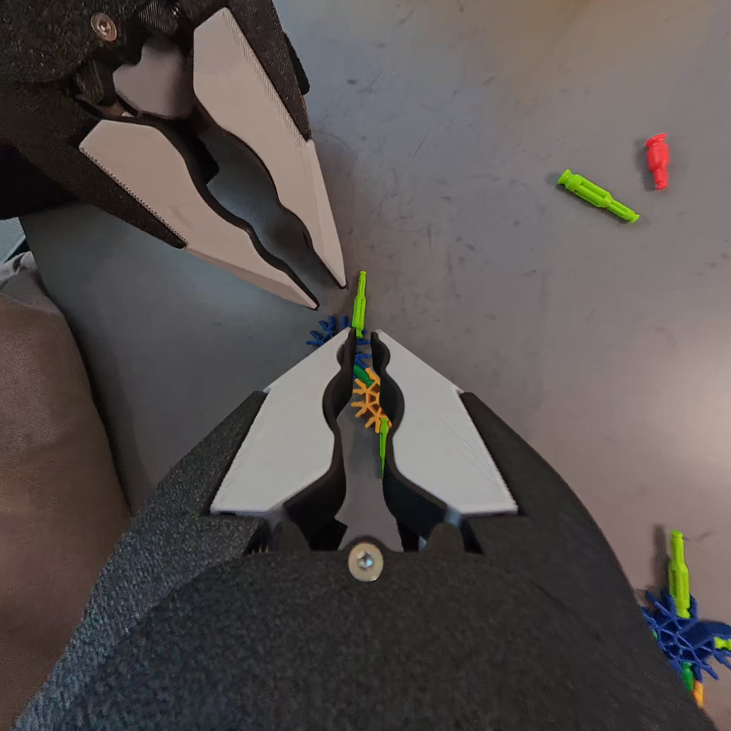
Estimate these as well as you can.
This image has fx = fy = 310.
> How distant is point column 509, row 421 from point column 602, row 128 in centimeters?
14.0cm
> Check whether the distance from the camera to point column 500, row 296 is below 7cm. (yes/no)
no
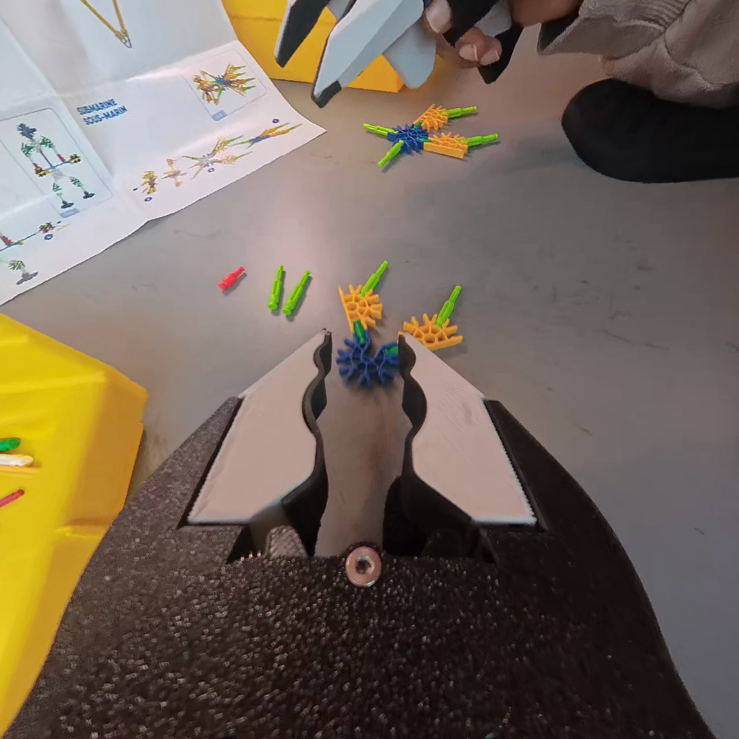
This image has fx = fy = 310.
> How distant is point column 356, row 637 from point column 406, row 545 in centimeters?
10.8cm
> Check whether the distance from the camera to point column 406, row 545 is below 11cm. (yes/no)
no
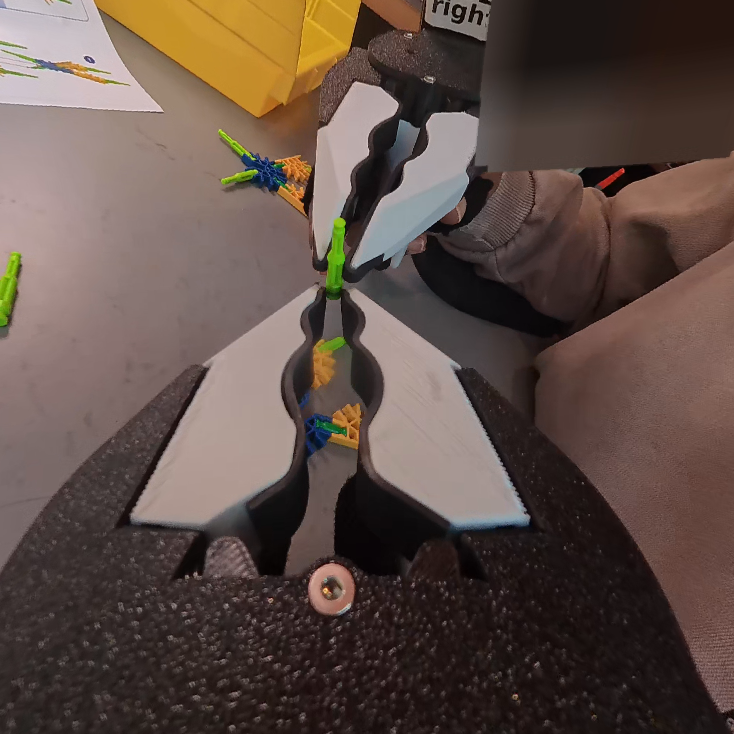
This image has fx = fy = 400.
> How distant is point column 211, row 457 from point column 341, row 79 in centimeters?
17.9cm
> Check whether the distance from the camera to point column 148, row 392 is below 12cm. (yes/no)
no
